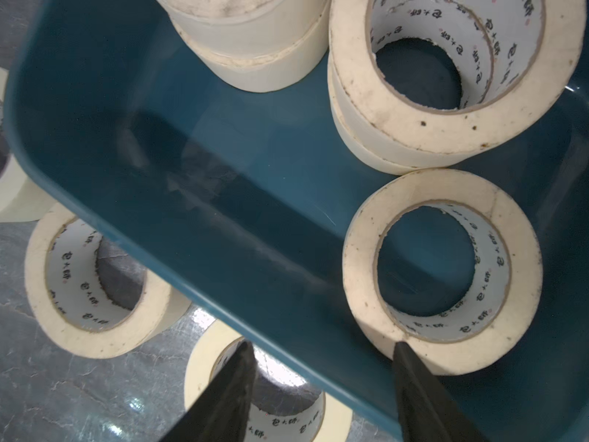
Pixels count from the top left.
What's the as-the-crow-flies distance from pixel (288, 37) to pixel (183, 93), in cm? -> Roughly 11.1 centimetres
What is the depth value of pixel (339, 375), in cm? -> Roughly 13.1 centimetres
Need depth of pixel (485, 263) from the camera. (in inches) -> Roughly 6.3 inches
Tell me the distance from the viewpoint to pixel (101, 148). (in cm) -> Roughly 20.9 centimetres
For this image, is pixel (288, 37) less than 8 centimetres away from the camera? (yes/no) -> No
